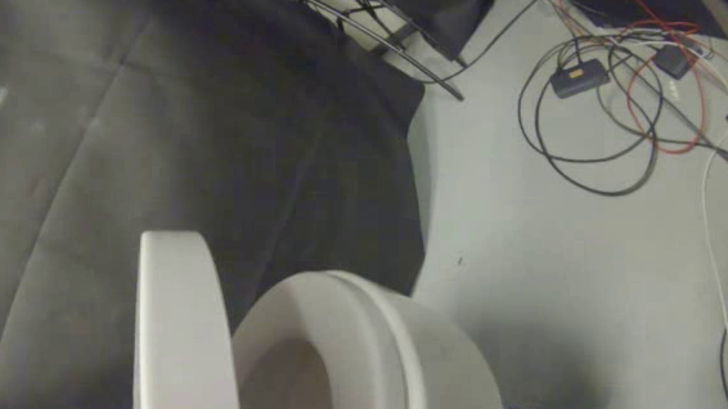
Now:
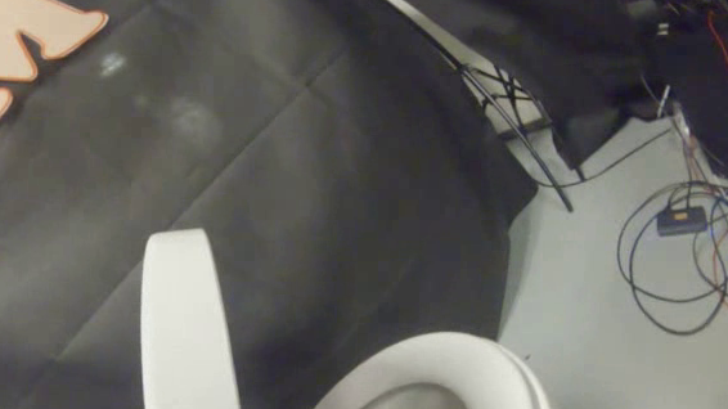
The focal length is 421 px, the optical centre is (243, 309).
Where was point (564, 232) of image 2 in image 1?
[460, 122]
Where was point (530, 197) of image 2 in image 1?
[419, 98]
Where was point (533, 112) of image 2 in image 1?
[392, 17]
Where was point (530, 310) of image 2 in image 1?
[448, 209]
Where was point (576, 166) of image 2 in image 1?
[456, 56]
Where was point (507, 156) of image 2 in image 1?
[383, 67]
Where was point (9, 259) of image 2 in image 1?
out of view
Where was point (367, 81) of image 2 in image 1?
[182, 38]
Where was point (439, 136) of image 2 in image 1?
[281, 68]
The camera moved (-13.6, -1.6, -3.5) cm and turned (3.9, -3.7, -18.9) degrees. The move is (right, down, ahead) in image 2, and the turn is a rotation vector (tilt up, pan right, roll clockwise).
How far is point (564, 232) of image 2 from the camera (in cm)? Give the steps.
Same point in image 1: (460, 122)
Lens distortion: too large to triangulate
Depth by eye ≈ 87.5 cm
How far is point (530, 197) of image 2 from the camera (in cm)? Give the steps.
Same point in image 1: (419, 98)
Lens distortion: too large to triangulate
Depth by eye ≈ 102.5 cm
